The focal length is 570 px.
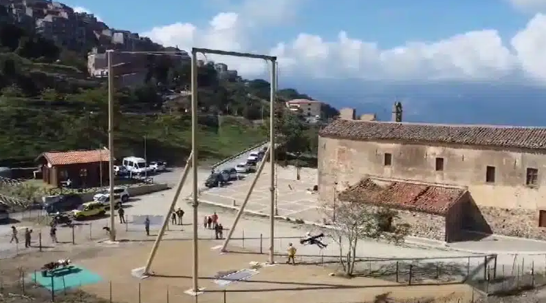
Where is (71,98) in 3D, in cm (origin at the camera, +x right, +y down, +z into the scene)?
(-2770, -723, 8041)

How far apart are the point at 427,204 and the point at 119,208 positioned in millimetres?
20315

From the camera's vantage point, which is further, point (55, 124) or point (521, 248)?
point (55, 124)

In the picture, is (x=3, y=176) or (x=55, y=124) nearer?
(x=3, y=176)

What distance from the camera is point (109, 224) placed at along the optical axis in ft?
122

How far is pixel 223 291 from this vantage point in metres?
24.2

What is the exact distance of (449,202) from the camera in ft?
110

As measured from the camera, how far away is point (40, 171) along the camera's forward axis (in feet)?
174

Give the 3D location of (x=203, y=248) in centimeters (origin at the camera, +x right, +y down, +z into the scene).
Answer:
(-377, 527, 3130)

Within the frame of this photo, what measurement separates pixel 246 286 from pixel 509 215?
17.8m

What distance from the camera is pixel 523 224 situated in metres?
33.4

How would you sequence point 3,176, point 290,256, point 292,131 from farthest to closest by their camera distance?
point 292,131, point 3,176, point 290,256

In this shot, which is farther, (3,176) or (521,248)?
(3,176)

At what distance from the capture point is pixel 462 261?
94.8 ft

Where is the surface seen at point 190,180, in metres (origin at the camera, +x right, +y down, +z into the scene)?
(-7.67, 2.74, 54.18)

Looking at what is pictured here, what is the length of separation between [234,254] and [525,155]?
58.7 ft

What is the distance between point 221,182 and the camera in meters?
52.7

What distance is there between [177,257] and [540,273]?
17806mm

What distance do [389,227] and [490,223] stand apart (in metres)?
8.26

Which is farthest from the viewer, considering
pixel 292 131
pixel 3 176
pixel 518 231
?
pixel 292 131

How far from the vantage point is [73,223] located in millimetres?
37449

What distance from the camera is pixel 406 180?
3762 centimetres

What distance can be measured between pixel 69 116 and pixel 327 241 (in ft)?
163
